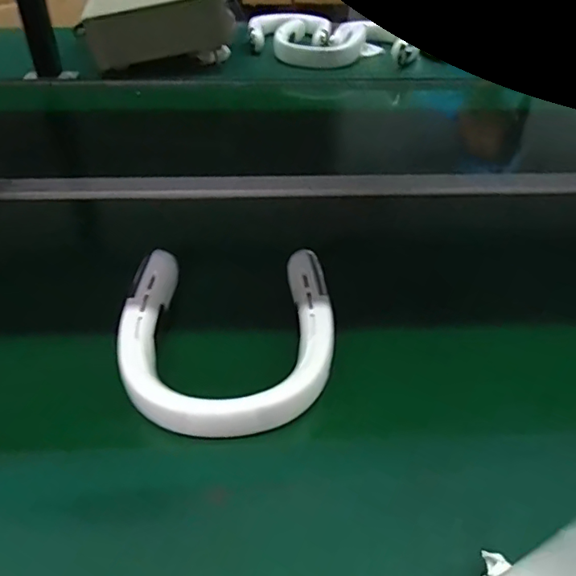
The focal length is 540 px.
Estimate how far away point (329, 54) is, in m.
1.157
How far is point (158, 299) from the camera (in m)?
0.464
